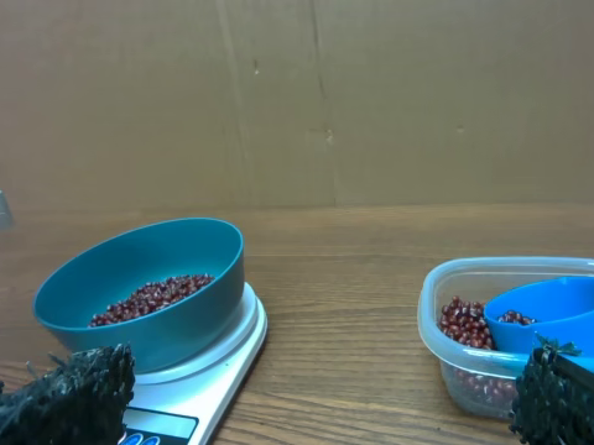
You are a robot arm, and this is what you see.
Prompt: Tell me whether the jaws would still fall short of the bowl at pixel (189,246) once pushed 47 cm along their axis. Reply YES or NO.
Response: NO

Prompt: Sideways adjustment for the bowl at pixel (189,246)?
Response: 14.8 cm left

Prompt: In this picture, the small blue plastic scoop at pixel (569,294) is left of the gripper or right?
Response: right

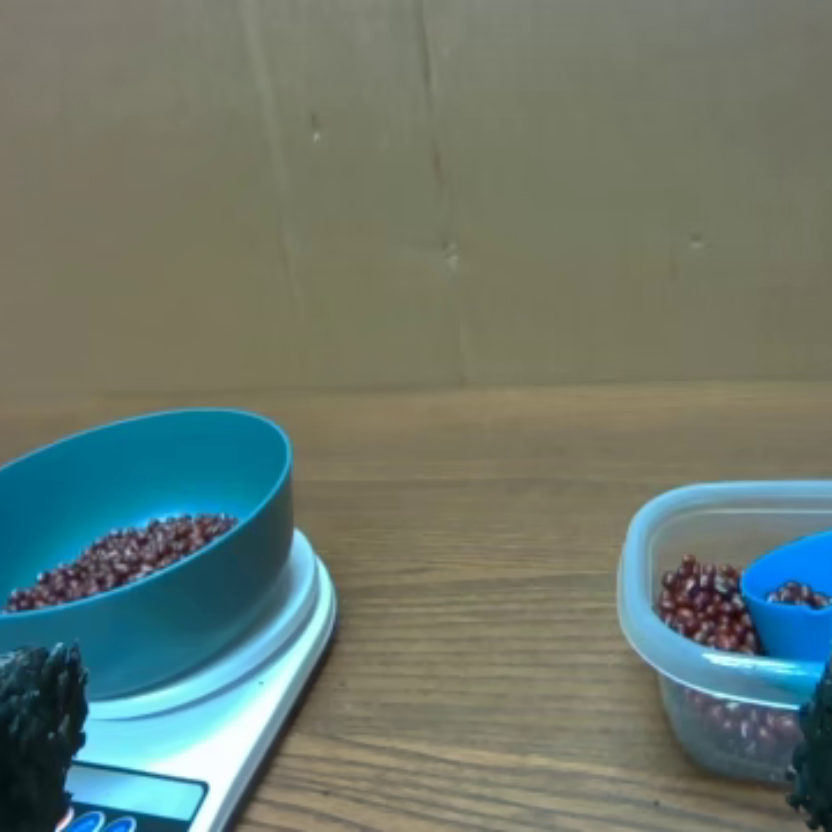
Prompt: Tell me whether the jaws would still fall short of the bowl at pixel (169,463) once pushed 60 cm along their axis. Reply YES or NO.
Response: NO

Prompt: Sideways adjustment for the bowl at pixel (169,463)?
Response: 15.9 cm left

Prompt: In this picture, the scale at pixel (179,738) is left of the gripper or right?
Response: left

